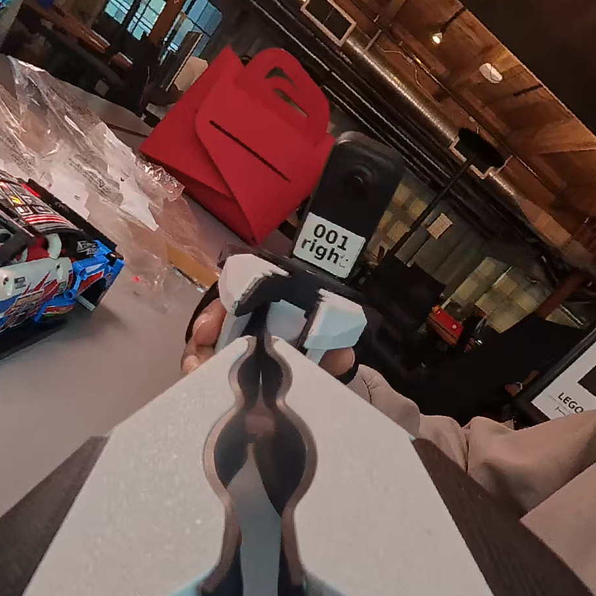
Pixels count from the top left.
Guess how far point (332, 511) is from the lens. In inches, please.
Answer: 3.0 in
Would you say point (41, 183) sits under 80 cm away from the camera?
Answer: yes
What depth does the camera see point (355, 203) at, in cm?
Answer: 33.7 cm
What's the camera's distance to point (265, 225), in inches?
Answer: 42.9 in
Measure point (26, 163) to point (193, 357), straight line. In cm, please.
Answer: 31.1 cm
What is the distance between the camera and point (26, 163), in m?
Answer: 0.472 m
